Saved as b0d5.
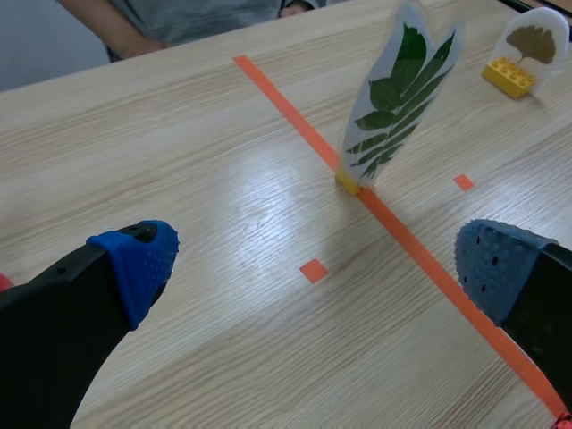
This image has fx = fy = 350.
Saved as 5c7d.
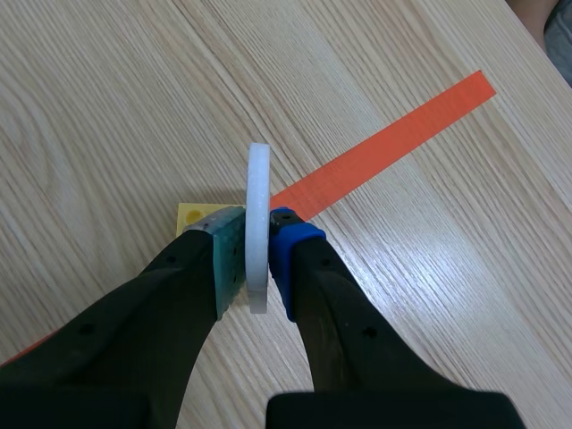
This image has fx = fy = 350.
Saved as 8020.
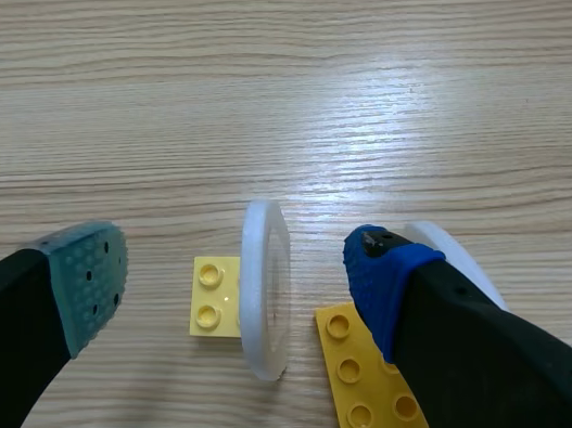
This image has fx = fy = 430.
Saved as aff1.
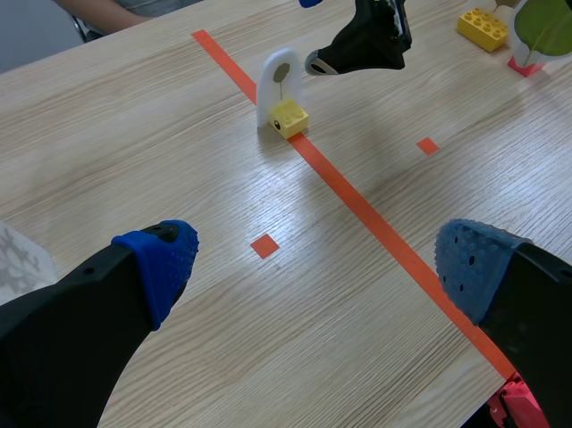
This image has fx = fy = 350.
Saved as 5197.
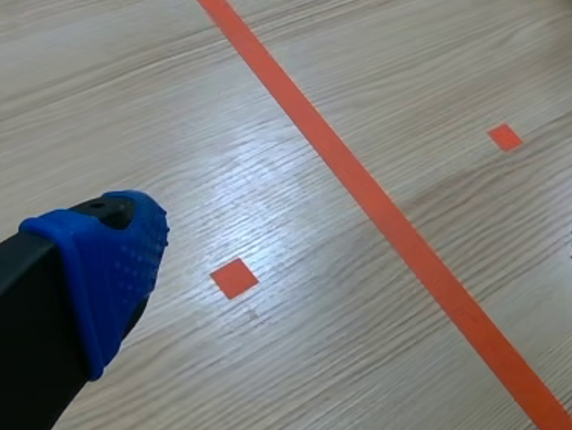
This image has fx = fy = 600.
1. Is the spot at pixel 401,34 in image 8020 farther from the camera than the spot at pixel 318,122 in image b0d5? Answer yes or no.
no
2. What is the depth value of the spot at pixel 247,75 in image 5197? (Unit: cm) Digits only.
41.9
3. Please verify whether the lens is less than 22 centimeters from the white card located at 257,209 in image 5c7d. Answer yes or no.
yes
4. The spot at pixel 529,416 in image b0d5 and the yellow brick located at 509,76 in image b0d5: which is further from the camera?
yellow brick located at 509,76 in image b0d5
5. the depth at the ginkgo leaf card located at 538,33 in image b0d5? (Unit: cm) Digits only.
44.7
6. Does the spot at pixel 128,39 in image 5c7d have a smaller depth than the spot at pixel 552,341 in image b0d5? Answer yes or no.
no
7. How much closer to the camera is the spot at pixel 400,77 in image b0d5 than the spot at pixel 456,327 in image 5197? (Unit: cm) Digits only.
8.8
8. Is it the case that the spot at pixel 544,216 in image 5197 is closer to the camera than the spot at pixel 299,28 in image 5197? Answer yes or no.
yes
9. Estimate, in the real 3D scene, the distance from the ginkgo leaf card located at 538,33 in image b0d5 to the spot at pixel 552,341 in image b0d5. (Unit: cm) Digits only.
52.6
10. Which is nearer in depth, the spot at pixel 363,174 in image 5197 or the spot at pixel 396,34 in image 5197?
spot at pixel 363,174 in image 5197
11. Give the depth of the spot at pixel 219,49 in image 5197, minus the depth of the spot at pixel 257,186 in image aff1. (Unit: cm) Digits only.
7.3
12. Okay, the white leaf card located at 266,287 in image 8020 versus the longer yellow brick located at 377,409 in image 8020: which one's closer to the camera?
white leaf card
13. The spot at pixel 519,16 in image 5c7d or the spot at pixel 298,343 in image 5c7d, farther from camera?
spot at pixel 519,16 in image 5c7d
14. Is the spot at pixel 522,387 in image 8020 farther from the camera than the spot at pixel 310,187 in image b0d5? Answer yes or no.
no
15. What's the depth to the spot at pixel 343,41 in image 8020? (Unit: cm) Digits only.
23.4
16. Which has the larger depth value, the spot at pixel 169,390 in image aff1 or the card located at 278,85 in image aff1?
card located at 278,85 in image aff1
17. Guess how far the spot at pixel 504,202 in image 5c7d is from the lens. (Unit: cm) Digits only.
21.9
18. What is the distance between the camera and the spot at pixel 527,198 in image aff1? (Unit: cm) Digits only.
35.5
